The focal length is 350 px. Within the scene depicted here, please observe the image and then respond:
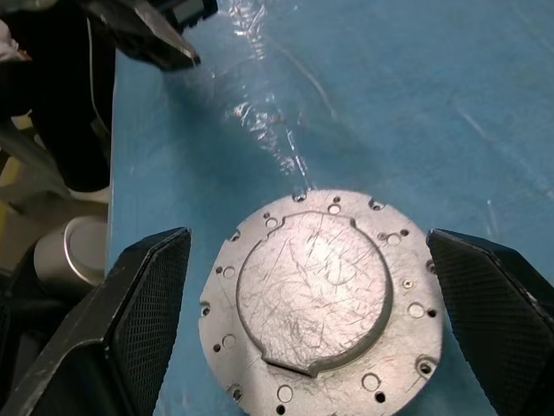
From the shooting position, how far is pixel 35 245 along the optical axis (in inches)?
13.79

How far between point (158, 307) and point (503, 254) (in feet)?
0.249

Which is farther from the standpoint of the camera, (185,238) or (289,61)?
(289,61)

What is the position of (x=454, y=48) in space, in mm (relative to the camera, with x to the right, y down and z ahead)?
(127, -115, 252)

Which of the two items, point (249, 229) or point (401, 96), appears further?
point (401, 96)

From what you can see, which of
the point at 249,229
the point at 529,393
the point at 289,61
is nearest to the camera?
the point at 529,393

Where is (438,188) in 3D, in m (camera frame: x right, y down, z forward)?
(0.089, -0.010, 0.193)

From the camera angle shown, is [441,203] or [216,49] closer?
[441,203]

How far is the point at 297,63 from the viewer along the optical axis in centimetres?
28.7

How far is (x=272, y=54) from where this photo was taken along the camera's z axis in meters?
0.304

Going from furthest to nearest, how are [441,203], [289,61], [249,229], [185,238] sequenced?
[289,61] → [441,203] → [249,229] → [185,238]

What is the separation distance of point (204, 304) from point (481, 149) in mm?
174

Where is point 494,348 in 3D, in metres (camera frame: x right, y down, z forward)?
(0.046, 0.029, 0.074)

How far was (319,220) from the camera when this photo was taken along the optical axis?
126 mm

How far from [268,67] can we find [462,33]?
14.9 centimetres

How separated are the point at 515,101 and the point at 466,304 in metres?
0.183

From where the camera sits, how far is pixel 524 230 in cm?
16.9

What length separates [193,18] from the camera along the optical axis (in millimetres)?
190

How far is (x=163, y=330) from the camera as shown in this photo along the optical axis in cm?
7.8

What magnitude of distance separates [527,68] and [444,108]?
6.0cm

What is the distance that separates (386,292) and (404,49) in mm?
224

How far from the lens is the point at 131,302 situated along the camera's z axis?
6.4 cm

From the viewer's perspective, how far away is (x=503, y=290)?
70 millimetres
